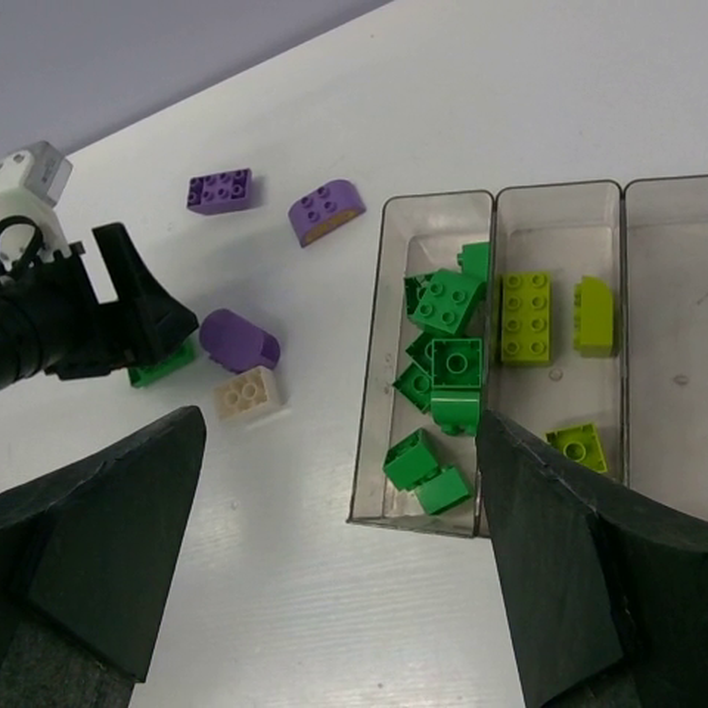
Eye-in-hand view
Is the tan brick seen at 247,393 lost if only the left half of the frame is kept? No
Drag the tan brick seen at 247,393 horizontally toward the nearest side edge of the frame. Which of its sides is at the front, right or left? Left
